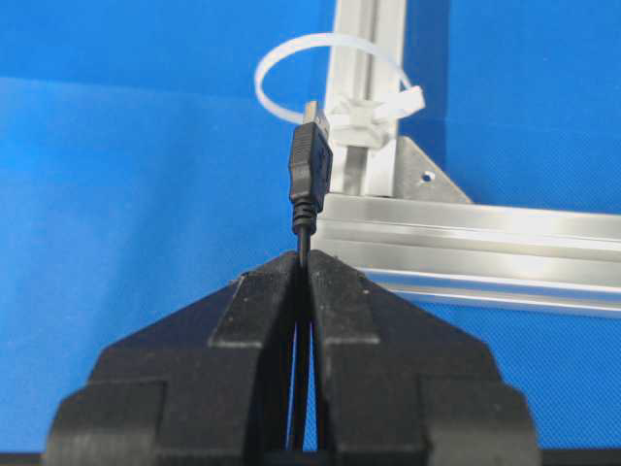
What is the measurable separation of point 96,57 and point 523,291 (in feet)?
0.713

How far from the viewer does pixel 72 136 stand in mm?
278

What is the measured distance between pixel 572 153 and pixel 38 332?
0.227 meters

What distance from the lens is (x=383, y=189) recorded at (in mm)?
229

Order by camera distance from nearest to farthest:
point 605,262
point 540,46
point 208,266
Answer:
1. point 605,262
2. point 208,266
3. point 540,46

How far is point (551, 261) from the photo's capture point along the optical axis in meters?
0.215

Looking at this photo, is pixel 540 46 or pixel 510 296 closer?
pixel 510 296

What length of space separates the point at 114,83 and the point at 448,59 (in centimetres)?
15.4

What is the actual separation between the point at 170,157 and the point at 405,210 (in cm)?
10.7

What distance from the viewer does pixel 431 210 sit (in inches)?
8.90

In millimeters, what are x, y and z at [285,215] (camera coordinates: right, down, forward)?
(-9, -11, 258)

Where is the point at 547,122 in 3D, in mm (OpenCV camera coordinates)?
(104, -51, 272)

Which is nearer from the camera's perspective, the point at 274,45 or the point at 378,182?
the point at 378,182

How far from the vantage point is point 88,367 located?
0.233 m

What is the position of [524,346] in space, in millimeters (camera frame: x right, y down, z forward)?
(79, 38, 230)

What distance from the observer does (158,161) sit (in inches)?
10.66

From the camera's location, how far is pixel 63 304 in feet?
0.803

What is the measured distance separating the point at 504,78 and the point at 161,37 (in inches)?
6.32

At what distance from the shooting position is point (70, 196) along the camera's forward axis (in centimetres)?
26.5

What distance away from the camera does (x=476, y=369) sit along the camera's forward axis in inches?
3.06

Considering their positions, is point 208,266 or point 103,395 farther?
point 208,266

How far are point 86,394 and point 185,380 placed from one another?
0.011 metres

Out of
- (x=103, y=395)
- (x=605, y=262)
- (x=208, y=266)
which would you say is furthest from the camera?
(x=208, y=266)
